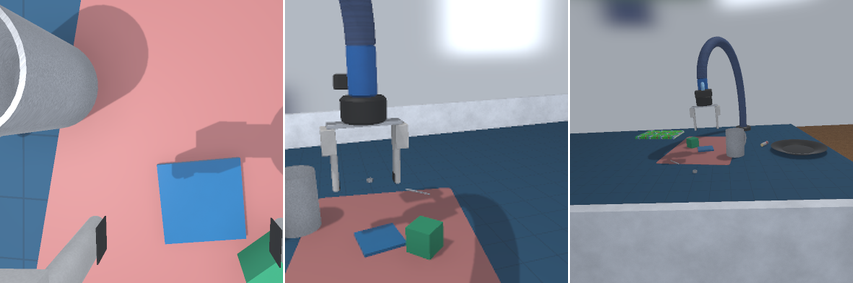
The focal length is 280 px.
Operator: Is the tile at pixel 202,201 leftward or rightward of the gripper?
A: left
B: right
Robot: B
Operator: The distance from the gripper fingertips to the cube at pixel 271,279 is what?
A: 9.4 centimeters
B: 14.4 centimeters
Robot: A
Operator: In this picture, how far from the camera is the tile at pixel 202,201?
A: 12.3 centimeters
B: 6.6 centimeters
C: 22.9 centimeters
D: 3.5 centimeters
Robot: C
